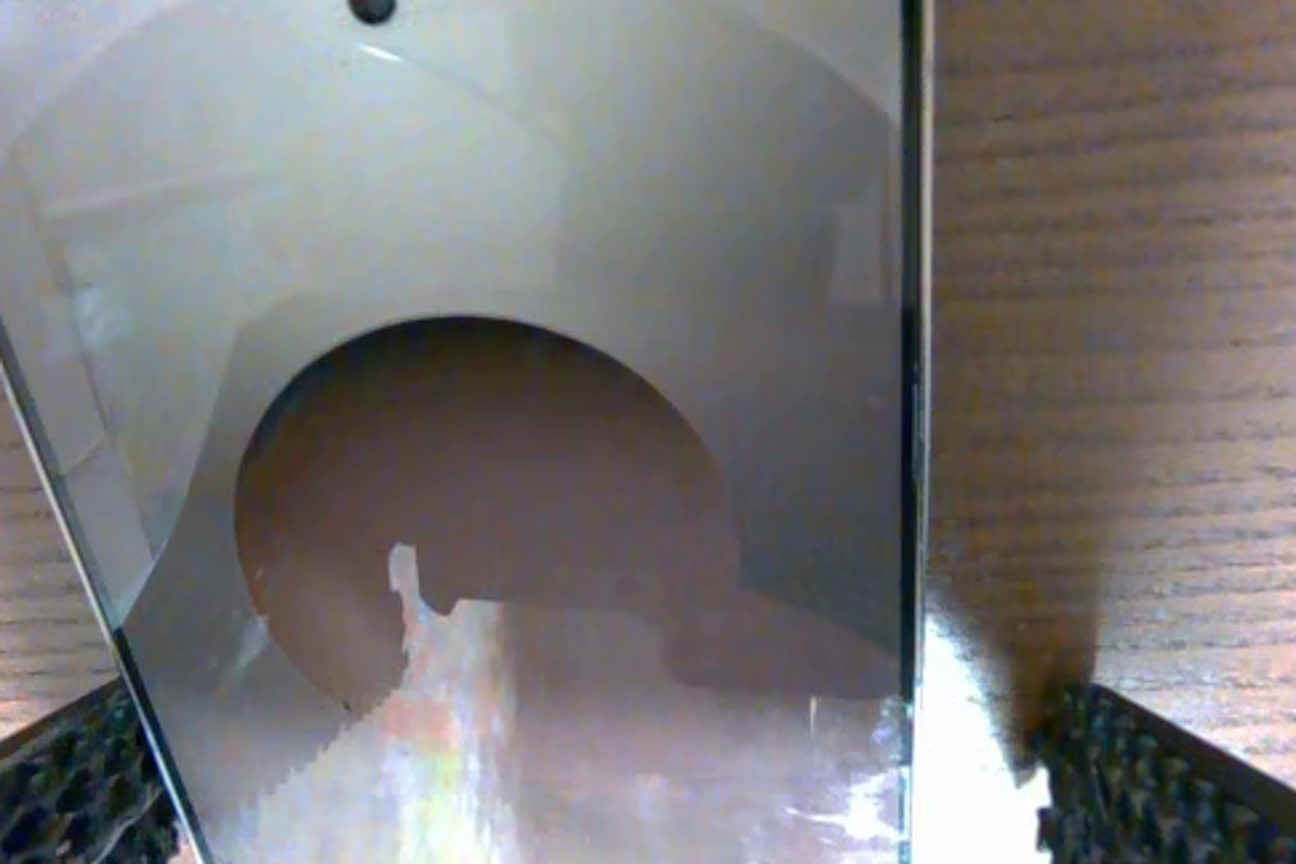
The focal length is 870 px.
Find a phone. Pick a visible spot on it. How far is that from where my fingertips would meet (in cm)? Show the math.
Where the fingertips would meet: at (630, 730), depth ≈ 9.5 cm
Phone: at (433, 220), depth ≈ 7.5 cm
Ahead = object depth - fingertip depth = 7.5 - 9.5 = -2.0 cm
Right of the fingertips ≈ -1.7 cm
Down from the fingertips ≈ -5.1 cm
Total distance = √(ahead² + right² + down²) = √((-2.0)² + (-1.7)² + (-5.1)²) = 5.7 cm
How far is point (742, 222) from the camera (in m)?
0.075
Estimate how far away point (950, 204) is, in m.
0.074
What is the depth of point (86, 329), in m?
0.079
